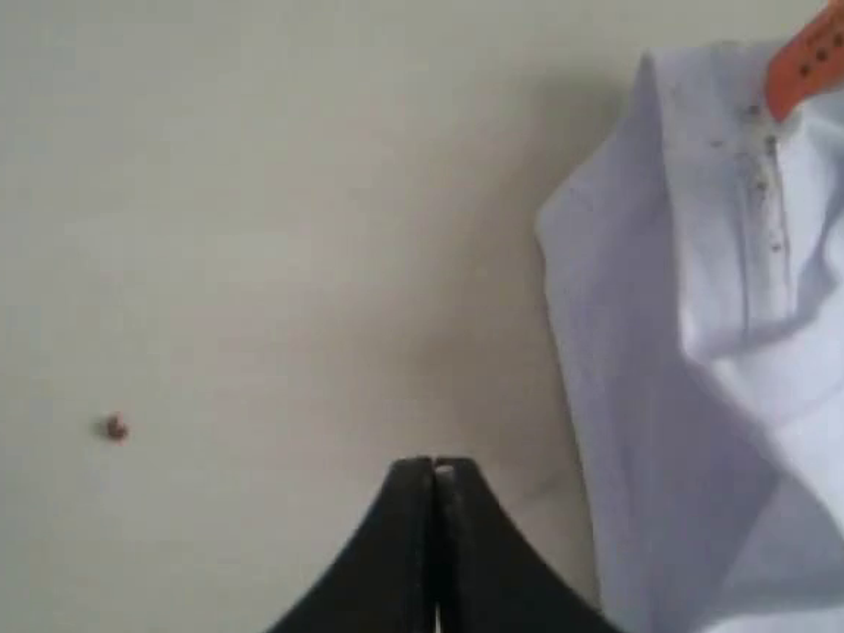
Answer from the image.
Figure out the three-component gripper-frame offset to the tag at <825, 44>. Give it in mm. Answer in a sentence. For the jaws to reach the tag at <825, 44>, they need to travel 119 mm to the right, 72 mm up and 134 mm forward.
